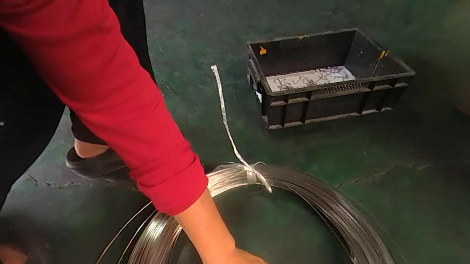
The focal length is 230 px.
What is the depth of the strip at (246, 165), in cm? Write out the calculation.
Endpoints: (210, 67), (269, 192)
Physical size ≈ 26.6 cm
Size in the image = sqrt((269 - 210)^2 + (192 - 67)^2) = 138 px
Depth = focal length * physical size / size in the image = 230 * 26.6 / 138 = 44.3 cm
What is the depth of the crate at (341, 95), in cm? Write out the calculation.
Endpoints: (251, 87), (406, 64)
Physical size ≈ 41.4 cm
Size in the image = sqrt((406 - 251)^2 + (87 - 64)^2) = 157 px
Depth = focal length * physical size / size in the image = 230 * 41.4 / 157 = 60.6 cm
